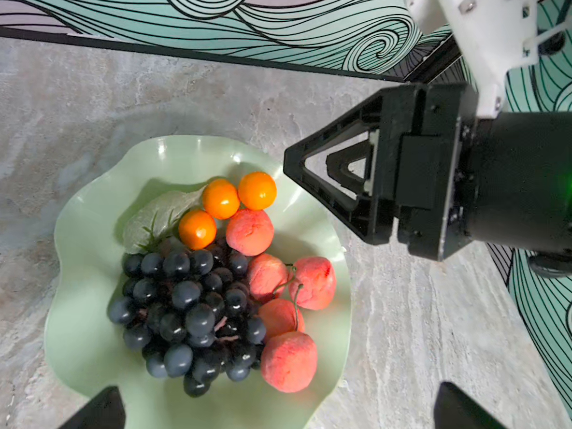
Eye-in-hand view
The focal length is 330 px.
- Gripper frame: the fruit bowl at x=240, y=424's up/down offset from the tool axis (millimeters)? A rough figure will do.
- The TCP, moving up or down in the tool frame to center on the fruit bowl, needs to go 133 mm down.
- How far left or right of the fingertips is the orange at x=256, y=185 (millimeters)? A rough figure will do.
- Relative to the jaws, the side-to-side position of the orange at x=256, y=185 is 17 mm to the left.
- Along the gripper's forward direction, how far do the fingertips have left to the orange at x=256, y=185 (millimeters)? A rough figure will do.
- Ignoring sideways offset, the orange at x=256, y=185 is ahead of the fingertips along the gripper's axis by 193 mm.
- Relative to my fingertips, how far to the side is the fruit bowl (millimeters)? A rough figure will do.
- With respect to the gripper tips, the lateral displacement of the fruit bowl is 26 mm to the left.
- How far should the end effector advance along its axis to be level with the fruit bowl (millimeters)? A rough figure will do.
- Along the gripper's pointing direction, the fruit bowl lies ahead of the fingertips by 77 mm.
